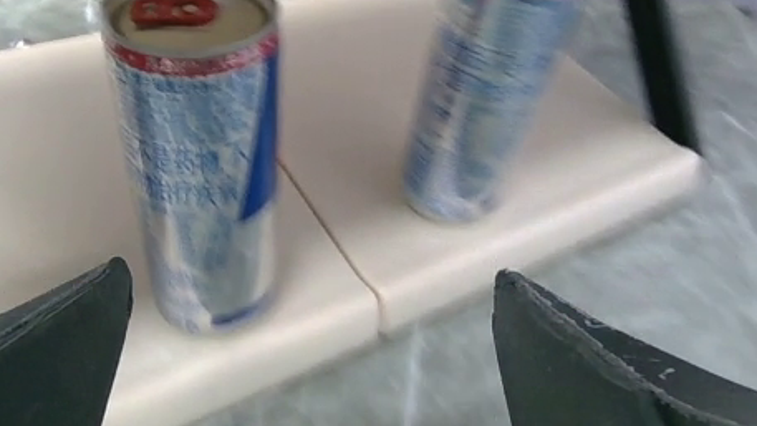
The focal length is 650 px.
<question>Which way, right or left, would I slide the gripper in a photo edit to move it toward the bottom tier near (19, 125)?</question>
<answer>left</answer>
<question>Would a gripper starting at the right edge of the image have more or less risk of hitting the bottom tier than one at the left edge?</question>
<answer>less</answer>
